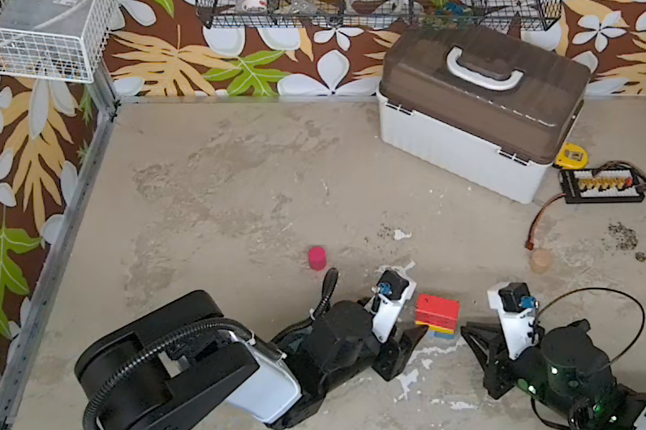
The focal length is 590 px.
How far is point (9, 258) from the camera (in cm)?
93.0
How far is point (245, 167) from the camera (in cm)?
111.8
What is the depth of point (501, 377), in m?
0.766
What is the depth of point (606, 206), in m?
1.067
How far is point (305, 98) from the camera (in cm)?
126.7
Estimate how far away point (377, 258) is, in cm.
100.4
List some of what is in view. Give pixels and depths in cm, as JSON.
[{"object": "yellow tape measure", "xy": [572, 156], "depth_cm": 111.2}, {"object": "red black power cable", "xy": [528, 244], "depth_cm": 101.2}, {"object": "white toolbox brown lid", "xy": [488, 109], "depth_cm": 96.4}]
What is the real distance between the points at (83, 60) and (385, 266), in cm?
55.1
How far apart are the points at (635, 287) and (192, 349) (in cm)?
74.2
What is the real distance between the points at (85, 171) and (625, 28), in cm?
108.5
